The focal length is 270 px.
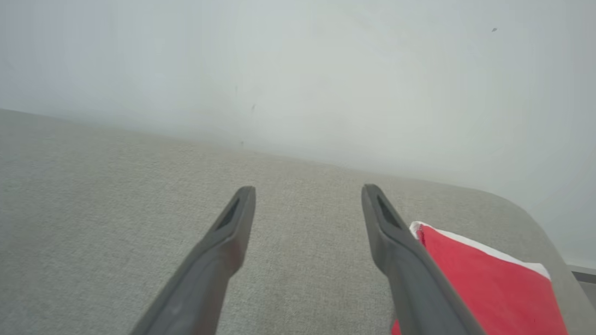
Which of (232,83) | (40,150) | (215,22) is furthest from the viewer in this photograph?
(232,83)

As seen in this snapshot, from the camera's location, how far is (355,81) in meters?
0.479

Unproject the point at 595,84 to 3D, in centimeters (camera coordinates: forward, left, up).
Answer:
(39.1, -49.6, 14.1)

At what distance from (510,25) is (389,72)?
19.1 cm

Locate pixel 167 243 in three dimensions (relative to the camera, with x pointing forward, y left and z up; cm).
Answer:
(26.9, 13.1, -7.7)

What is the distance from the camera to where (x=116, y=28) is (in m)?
0.520

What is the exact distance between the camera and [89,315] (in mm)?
209

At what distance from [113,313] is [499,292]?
32.8cm

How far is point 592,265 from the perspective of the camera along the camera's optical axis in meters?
0.568

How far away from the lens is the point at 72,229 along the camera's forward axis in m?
0.277

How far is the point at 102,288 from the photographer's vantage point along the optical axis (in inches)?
8.95

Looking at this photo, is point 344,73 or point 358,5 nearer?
point 358,5

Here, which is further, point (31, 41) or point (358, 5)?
point (31, 41)

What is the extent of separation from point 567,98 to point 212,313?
24.29 inches

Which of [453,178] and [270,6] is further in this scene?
[453,178]

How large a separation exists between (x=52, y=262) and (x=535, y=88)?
2.270ft

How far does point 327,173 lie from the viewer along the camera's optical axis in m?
0.398

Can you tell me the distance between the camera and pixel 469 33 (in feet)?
1.324

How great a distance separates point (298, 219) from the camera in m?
0.310

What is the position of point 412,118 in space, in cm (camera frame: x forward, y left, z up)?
(49.0, -21.8, 9.4)

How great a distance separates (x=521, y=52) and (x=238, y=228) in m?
0.531

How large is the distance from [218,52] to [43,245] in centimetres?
39.2

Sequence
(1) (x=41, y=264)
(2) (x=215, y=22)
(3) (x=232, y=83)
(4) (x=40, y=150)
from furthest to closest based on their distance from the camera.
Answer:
(3) (x=232, y=83)
(2) (x=215, y=22)
(4) (x=40, y=150)
(1) (x=41, y=264)
